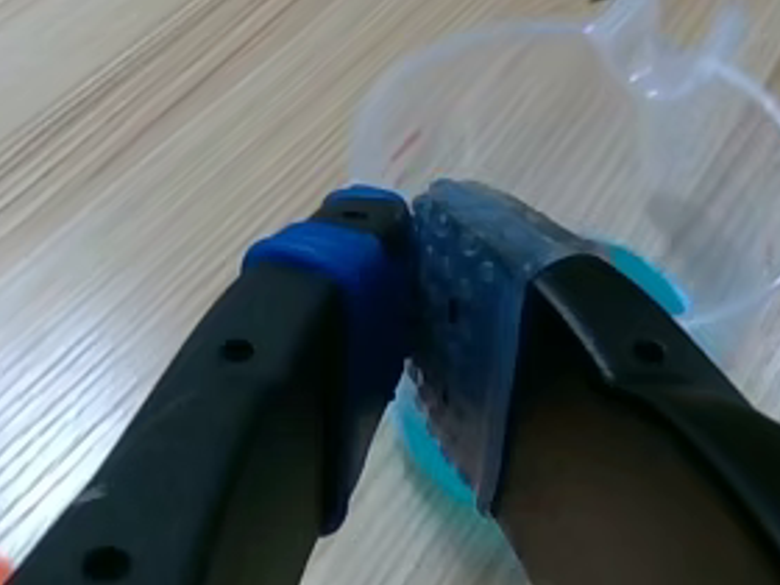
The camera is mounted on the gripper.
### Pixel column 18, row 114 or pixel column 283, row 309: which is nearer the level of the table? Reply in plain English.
Pixel column 18, row 114 is lower.

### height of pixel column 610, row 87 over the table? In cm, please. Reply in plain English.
Its height is 7.2 centimeters.

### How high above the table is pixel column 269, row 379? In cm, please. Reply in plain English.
Its height is 16.8 centimeters.

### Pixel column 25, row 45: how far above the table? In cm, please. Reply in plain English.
Its height is 0.0 centimeters.

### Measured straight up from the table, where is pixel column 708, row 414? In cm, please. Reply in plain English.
It's 16.9 centimeters up.

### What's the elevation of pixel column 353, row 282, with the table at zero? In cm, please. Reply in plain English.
It's 16.1 centimeters up.

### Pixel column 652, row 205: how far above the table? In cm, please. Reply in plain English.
Its height is 4.3 centimeters.

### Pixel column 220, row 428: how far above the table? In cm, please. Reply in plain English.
Its height is 17.0 centimeters.

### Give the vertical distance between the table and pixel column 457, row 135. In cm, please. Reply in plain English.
Its height is 6.5 centimeters.

